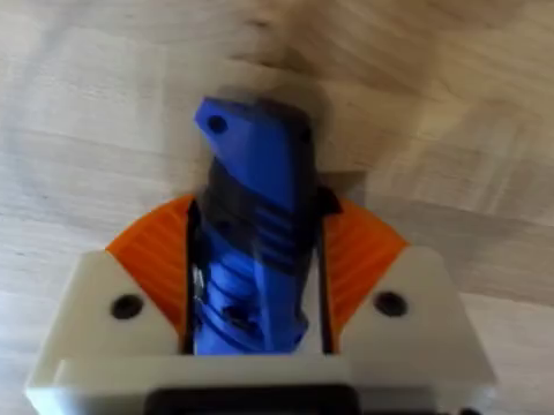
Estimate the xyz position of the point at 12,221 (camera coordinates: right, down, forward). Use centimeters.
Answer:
(-13.2, 0.7, 20.2)

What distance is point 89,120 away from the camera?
18.7 centimetres

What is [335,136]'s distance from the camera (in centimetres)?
19.9

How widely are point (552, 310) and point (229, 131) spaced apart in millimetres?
206

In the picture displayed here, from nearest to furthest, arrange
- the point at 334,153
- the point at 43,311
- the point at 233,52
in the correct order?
1. the point at 233,52
2. the point at 334,153
3. the point at 43,311

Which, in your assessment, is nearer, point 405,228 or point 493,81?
point 493,81

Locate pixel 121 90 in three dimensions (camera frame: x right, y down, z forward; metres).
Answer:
(-0.069, -0.052, 0.183)

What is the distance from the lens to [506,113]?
202 mm

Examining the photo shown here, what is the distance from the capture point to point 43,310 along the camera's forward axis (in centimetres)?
22.3

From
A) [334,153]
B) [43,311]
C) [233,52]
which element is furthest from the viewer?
[43,311]

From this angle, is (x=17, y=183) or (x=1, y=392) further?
(x=1, y=392)

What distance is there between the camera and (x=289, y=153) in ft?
0.612

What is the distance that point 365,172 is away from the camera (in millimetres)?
208

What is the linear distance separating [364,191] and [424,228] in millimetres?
39

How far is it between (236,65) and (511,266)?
0.584 ft

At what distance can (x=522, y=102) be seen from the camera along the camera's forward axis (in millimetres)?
200

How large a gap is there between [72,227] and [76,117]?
0.185 feet

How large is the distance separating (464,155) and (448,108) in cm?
2.5

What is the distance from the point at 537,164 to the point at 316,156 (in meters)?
0.107

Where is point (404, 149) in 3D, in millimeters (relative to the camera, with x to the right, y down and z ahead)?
(60, -28, 204)

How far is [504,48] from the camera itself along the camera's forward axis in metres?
0.190

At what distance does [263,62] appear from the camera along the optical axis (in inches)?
7.25
